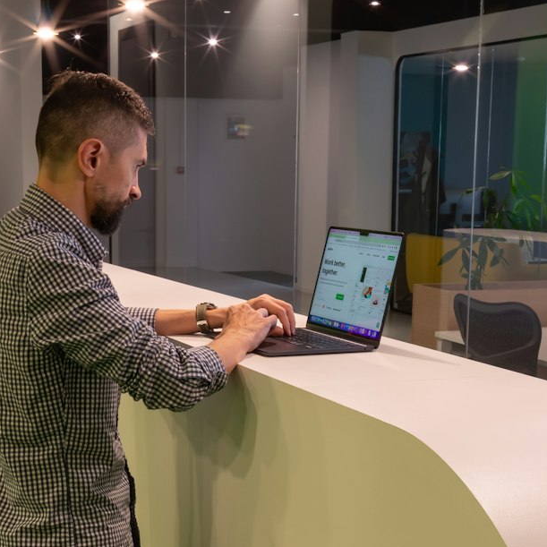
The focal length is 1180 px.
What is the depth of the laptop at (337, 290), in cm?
229.9
